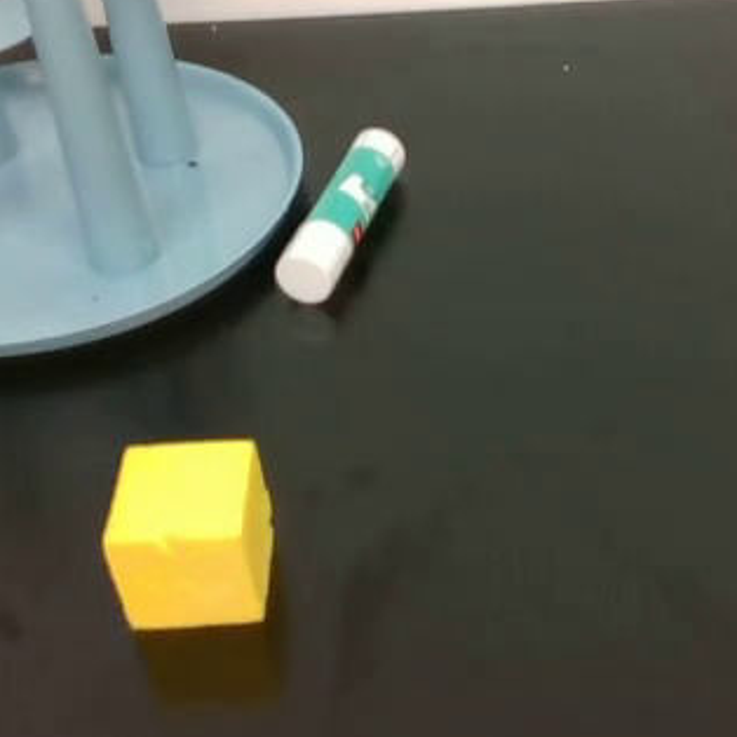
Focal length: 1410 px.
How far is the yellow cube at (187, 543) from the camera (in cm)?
35.4
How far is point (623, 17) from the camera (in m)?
0.596
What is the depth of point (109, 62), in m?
0.558
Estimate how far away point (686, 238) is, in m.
0.477
